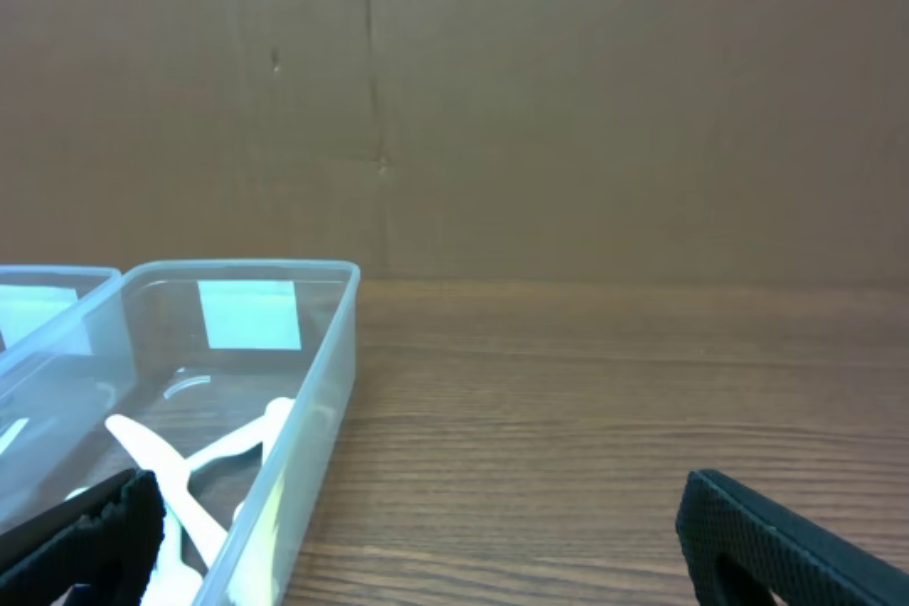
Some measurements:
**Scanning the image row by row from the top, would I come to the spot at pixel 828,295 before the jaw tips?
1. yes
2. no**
1.

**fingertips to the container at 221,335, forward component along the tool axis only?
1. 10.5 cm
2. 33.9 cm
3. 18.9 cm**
2.

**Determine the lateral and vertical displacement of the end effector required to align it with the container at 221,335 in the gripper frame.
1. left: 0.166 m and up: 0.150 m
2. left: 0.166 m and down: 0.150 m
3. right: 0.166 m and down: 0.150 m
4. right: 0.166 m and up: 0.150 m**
2.

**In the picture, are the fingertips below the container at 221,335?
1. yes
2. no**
1.

